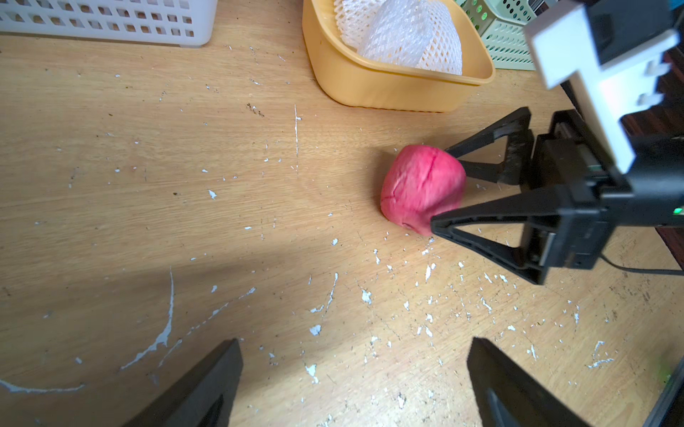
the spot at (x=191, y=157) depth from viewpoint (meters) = 0.197
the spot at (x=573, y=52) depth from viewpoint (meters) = 0.120
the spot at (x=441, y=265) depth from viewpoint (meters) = 0.251
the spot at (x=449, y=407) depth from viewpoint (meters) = 0.201
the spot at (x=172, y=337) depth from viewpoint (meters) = 0.153
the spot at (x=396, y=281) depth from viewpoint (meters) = 0.225
